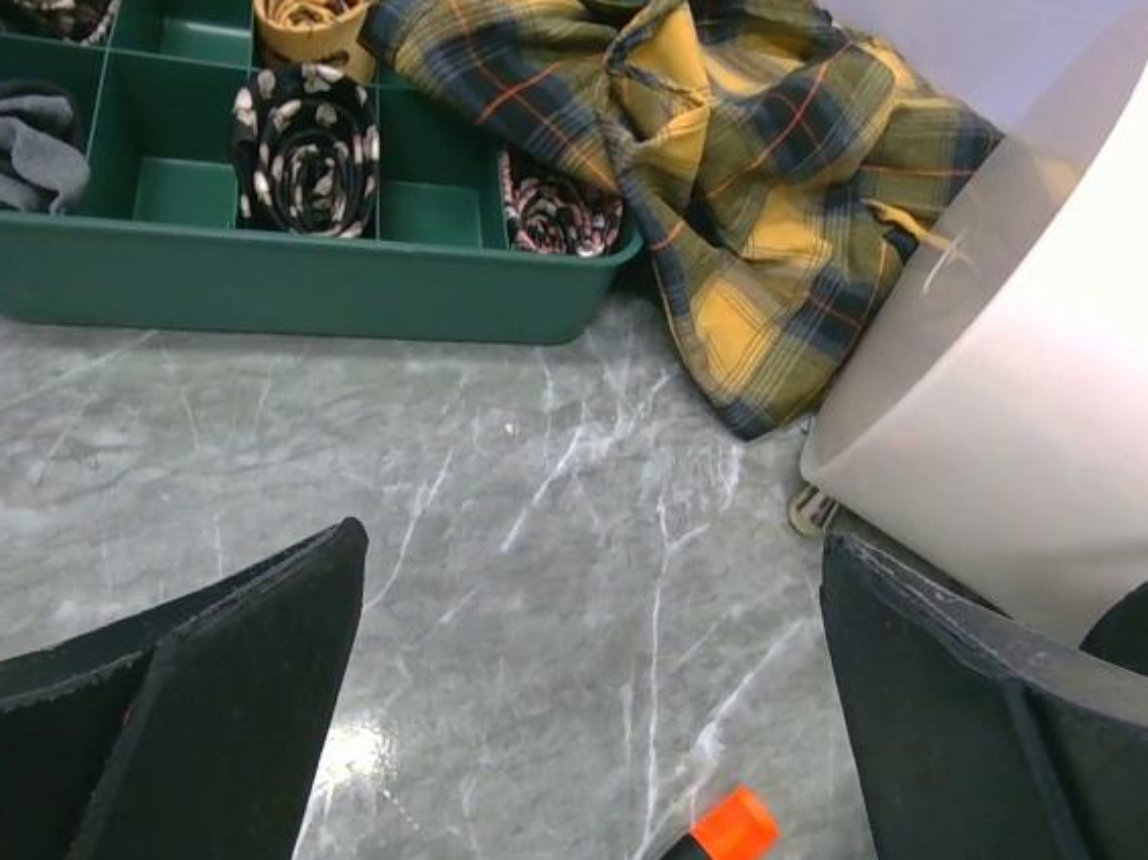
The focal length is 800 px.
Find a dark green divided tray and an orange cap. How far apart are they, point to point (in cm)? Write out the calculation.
Dark green divided tray: pixel (153, 254), depth ≈ 32.2 cm
Orange cap: pixel (739, 828), depth ≈ 33.8 cm
Difference in the image plane ≈ 34.2 cm
Depth difference = 33.8 - 32.2 = 1.6 cm
Total distance = √(difference in the image plane² + depth difference²) = √(34.2² + 1.6²) = 34.2 cm
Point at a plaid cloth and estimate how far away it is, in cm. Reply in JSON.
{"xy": [783, 163], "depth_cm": 41.5}
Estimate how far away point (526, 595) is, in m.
0.372
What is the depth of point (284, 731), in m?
0.115
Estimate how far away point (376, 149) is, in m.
0.373
